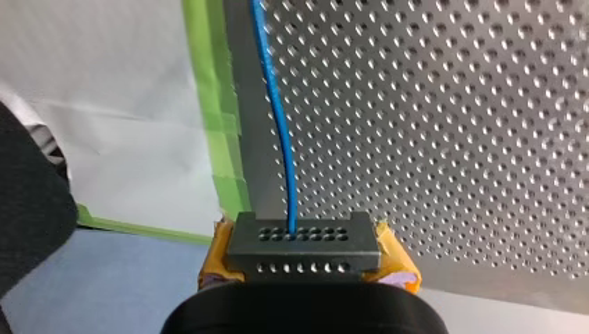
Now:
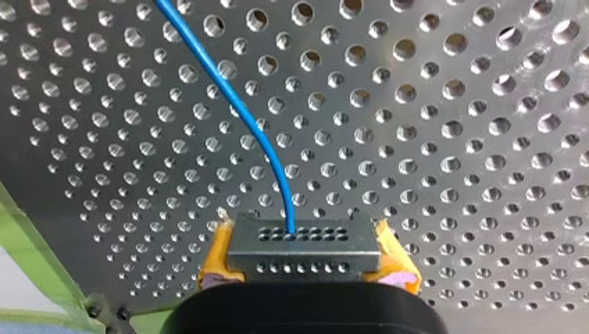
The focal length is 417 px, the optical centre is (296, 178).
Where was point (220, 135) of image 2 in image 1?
[385, 160]
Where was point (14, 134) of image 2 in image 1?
[265, 141]
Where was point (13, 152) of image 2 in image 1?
[258, 149]
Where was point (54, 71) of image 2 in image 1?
[307, 117]
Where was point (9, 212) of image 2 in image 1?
[235, 179]
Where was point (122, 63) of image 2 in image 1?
[347, 120]
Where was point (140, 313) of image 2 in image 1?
hidden
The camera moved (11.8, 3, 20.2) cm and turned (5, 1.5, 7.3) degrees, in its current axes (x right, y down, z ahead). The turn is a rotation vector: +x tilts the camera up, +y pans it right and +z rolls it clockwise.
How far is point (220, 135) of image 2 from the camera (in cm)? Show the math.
In image 1: (385, 160)
Lens distortion: small
Corrected for the turn = (385, 160) rotated by (-5, -1.5, -7.3) degrees = (373, 186)
Parallax in x = 373 - 220 = 153 px
Pixels from centre = 373 - 296 = 77 px
Depth = (focal length * move right - pixels from centre * move ahead) / parallax = (417 * 11.8 - 77 * 20.2) / 153 = (4920.6 - 1555.4) / 153 = 3365.2 / 153 = 22.0 cm
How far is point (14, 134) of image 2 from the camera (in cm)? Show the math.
In image 1: (265, 141)
Lens distortion: small
Corrected for the turn = (265, 141) rotated by (-5, -1.5, -7.3) degrees = (252, 182)
Parallax in x = 252 - 14 = 238 px
Pixels from centre = 252 - 296 = -44 px
Depth = (focal length * move right - pixels from centre * move ahead) / parallax = (417 * 11.8 - (-44) * 20.2) / 238 = (4920.6 - (-888.8)) / 238 = 5809.4 / 238 = 24.4 cm
